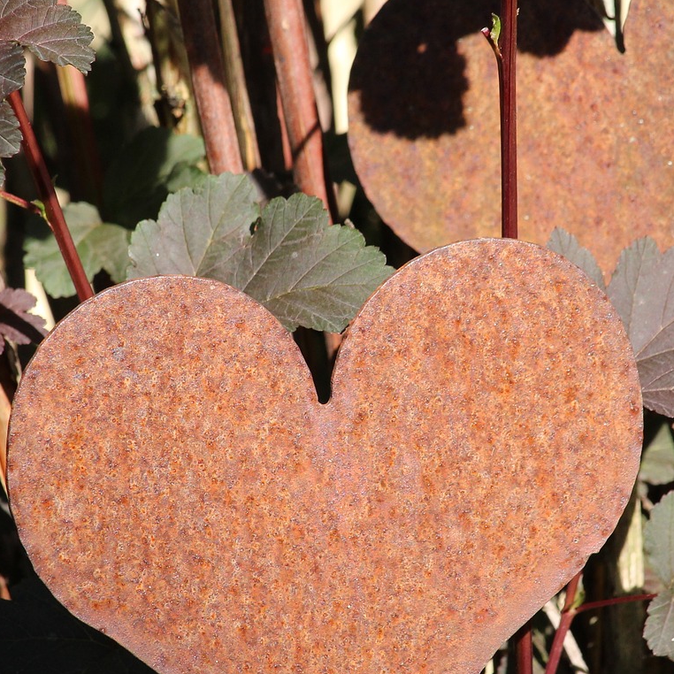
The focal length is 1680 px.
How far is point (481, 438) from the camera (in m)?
0.388
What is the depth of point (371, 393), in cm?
38.4
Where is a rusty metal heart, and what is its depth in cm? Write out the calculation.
Position in the image: (325, 498)
Opposite edges: (36, 565), (639, 425)
Apparent span = √((639 - 36)² + (565 - 425)²) = 619 px
Real span ≈ 14.3 cm
Distance = focal length × real span / apparent span = 1680 × 14.3 / 619 = 38.8 cm
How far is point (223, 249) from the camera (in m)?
0.442
